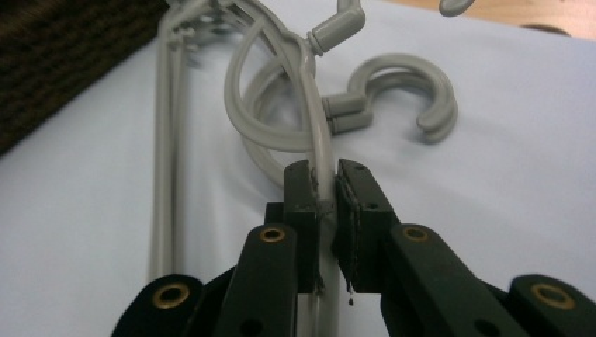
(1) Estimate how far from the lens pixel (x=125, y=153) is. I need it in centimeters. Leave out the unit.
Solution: 23.2
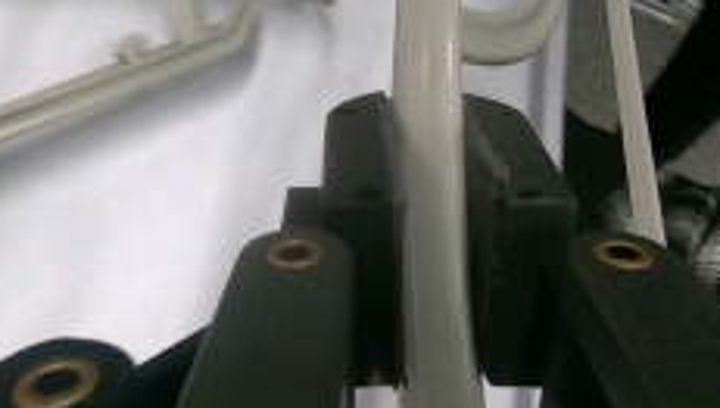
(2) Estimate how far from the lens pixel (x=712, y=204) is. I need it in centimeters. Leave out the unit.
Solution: 43.1
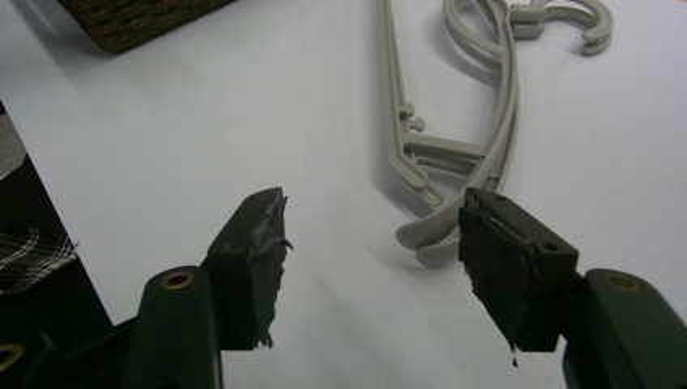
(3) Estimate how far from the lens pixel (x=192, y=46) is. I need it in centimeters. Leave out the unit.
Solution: 31.7
